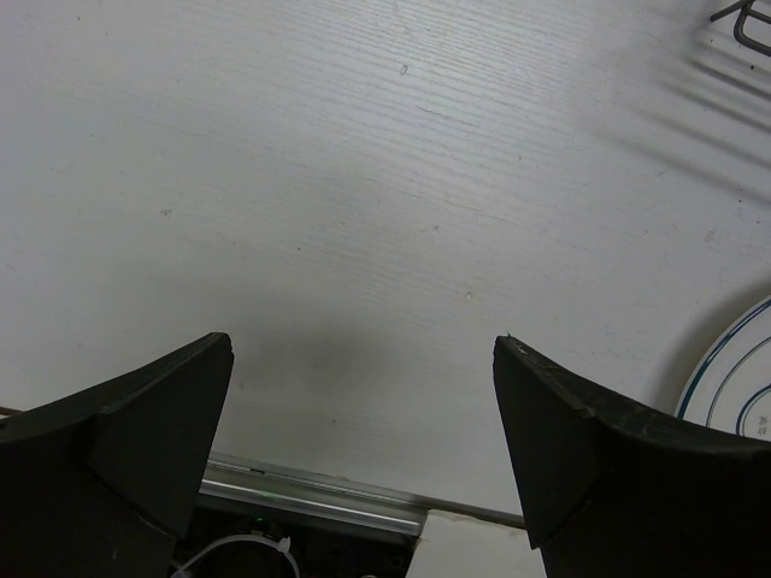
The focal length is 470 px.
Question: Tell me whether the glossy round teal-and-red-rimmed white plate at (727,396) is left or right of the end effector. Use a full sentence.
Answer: The side of the gripper that the glossy round teal-and-red-rimmed white plate is on is the right.

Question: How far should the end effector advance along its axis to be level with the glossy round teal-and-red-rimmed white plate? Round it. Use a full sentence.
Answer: The axial distance from the jaws to the glossy round teal-and-red-rimmed white plate is 2 inches.

